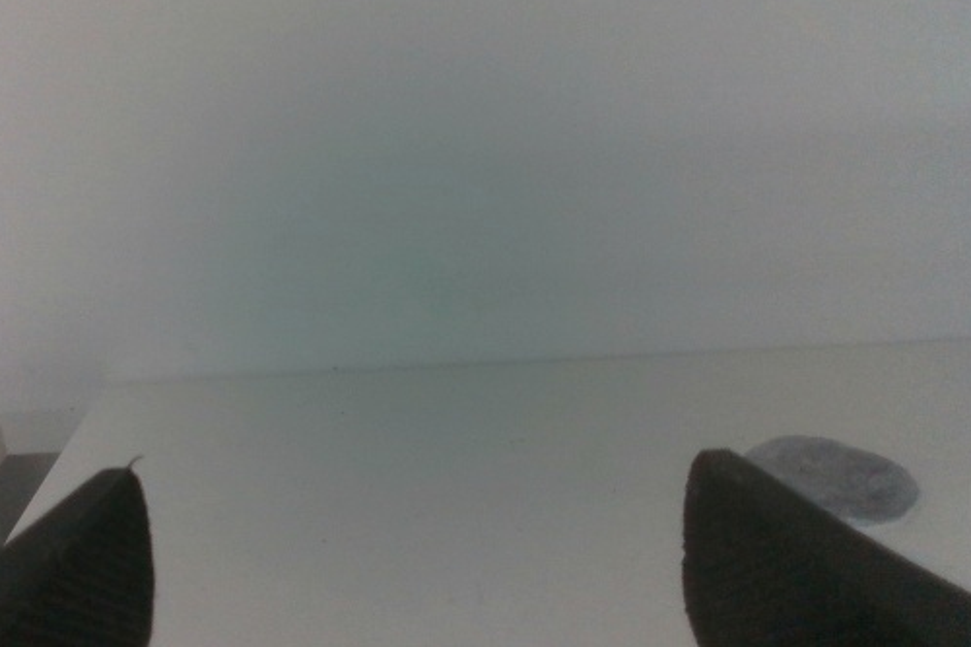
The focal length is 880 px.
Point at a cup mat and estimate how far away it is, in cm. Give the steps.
Pixel: (828, 476)
Opposite edges: (780, 436), (905, 514)
Span in pixels = sqrt((905 - 780)^2 + (514 - 436)^2) = 147 px
Actual span ≈ 8.6 cm
Depth = focal length * actual span / span in pixels = 880 * 8.6 / 147 = 51.5 cm
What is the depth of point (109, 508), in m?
0.103
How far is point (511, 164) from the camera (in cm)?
61.4
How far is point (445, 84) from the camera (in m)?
0.591
